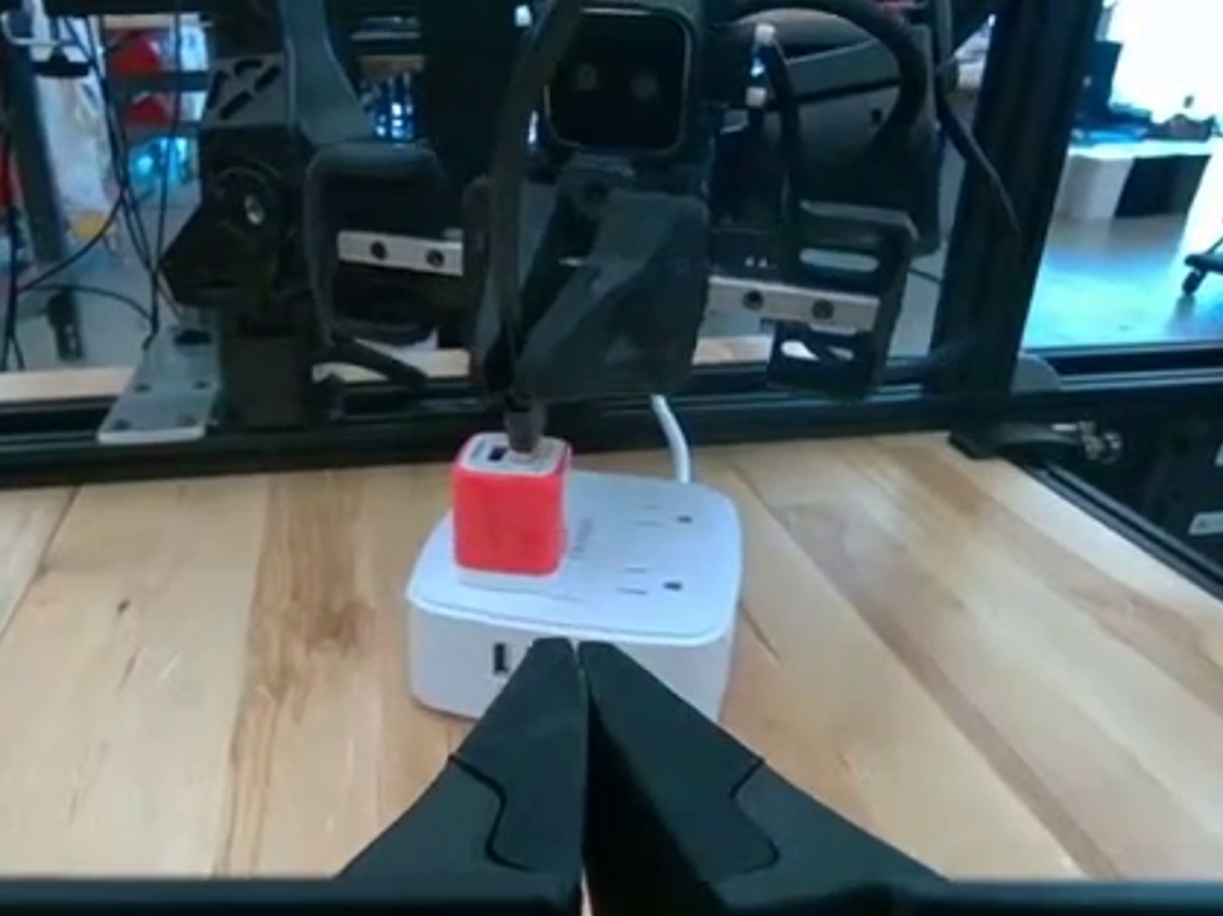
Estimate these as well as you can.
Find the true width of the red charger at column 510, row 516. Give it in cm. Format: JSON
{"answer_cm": 3.3}
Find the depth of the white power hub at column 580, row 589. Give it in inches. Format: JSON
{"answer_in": 10.8}
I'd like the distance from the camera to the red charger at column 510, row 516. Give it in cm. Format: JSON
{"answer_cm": 27.2}
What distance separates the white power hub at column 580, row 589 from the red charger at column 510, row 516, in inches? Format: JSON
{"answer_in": 1.2}
